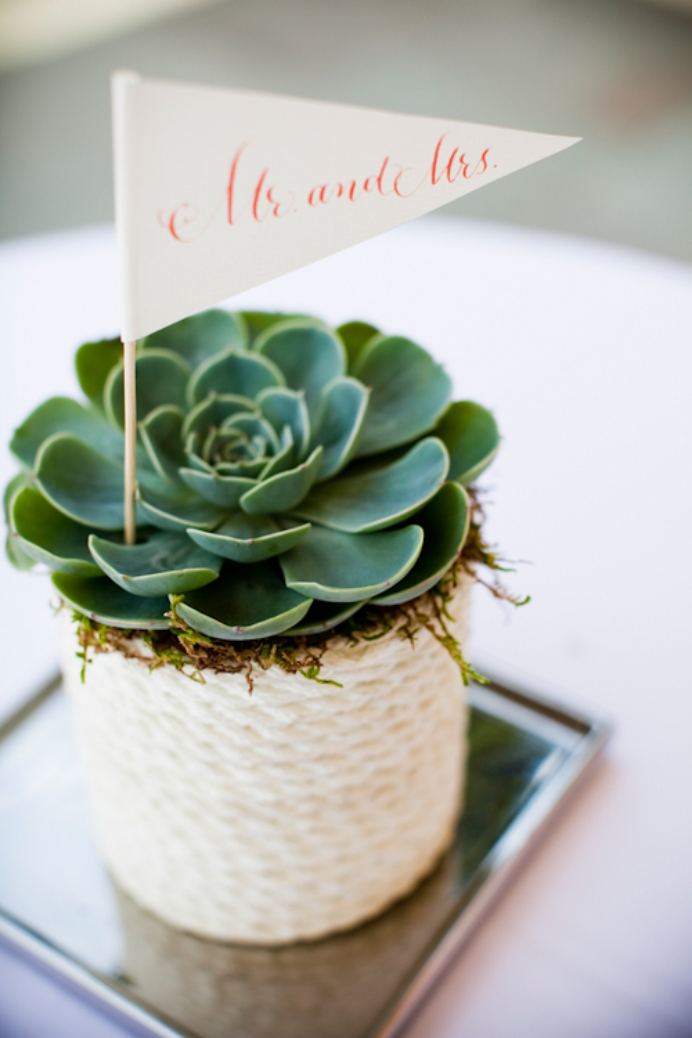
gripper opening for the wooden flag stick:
0.3 cm
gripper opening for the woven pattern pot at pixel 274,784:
10.8 cm
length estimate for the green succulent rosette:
13.8 cm
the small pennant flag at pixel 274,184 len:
10.9 cm
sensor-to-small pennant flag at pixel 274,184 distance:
33.8 cm
